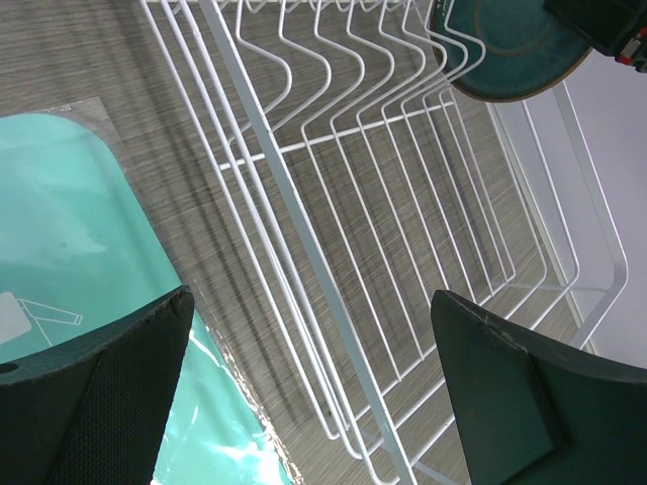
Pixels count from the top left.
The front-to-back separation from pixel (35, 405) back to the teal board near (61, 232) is 150 millimetres.
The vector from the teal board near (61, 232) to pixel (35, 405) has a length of 182 millimetres.
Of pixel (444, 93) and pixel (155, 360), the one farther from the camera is pixel (444, 93).
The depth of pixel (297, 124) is 317 millimetres.
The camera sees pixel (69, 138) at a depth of 224 millimetres.
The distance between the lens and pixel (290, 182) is 164 millimetres.
